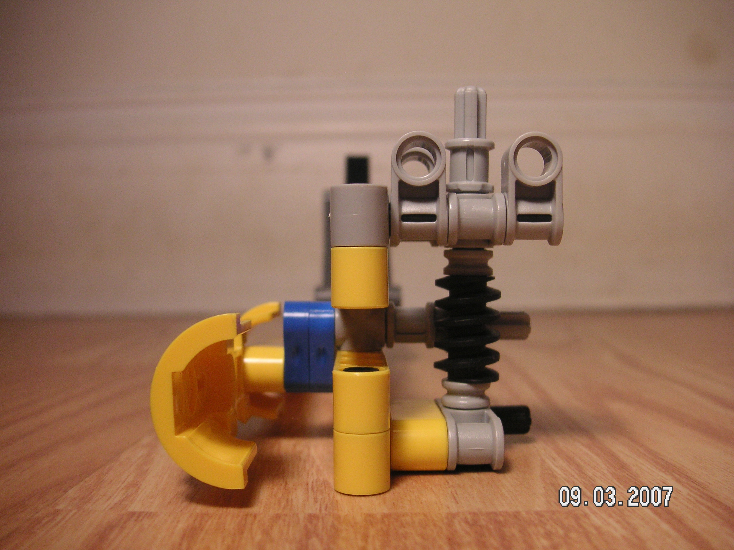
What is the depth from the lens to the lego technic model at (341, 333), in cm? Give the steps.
Opposite edges: (210, 484), (557, 143)
Real span across the view: about 8.1 cm
Span in pixels = sqrt((557 - 210)^2 + (484 - 143)^2) = 487 px
Focal length: about 790 px
Depth = focal length * real span / span in pixels = 790 * 8.1 / 487 = 13.1 cm
